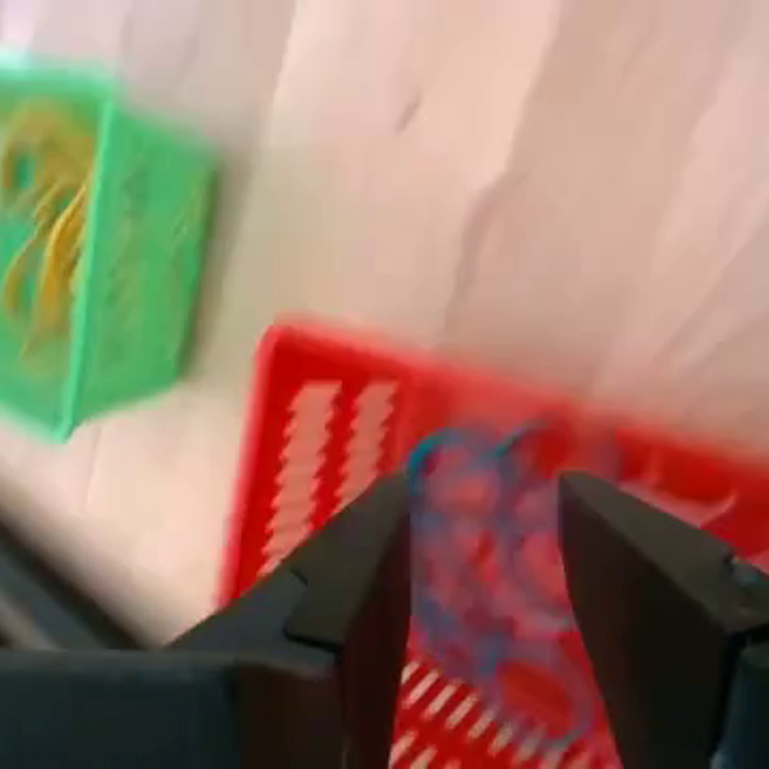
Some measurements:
Test item: indicate whether the red basket at column 667, row 468 is located left or right of the gripper.
=> The answer is right.
how far do the fingers have to go forward to get to the red basket at column 667, row 468
Roughly is fine.
=> 2 centimetres forward.
